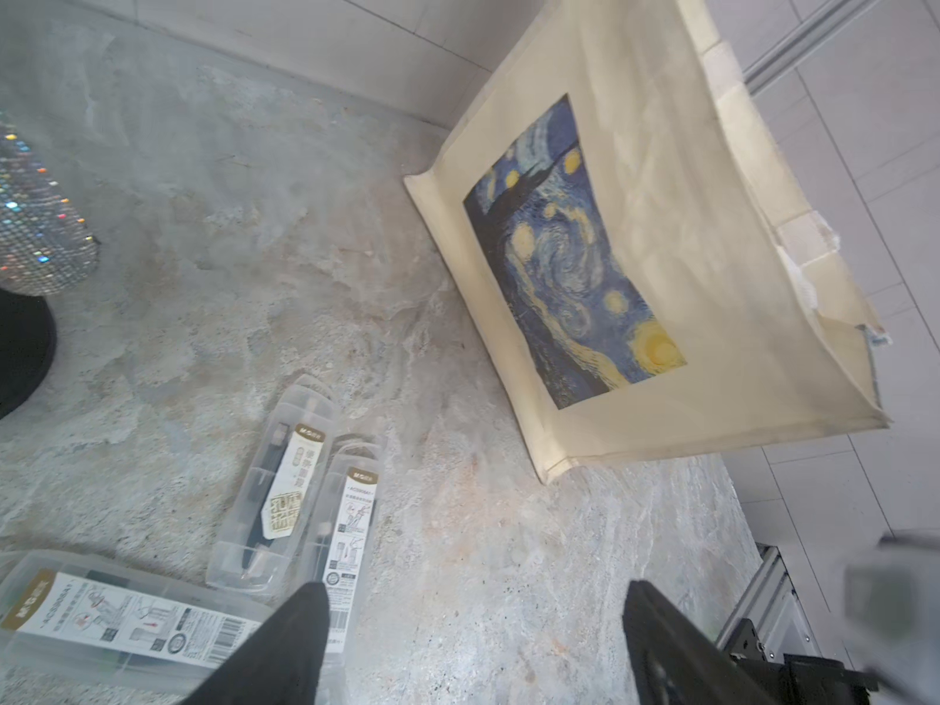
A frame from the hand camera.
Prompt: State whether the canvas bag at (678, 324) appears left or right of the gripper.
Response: right

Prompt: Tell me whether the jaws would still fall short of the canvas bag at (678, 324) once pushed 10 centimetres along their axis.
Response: yes

